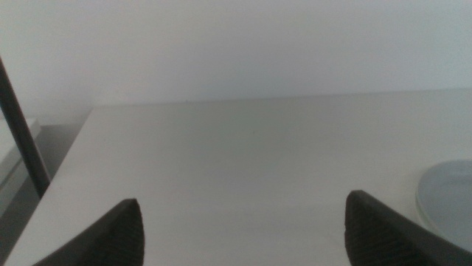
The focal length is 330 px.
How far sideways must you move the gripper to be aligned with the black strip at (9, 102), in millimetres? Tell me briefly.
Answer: 262 mm left, more or less.
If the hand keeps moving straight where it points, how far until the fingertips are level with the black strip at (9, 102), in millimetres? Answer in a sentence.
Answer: I'd say 272 mm.
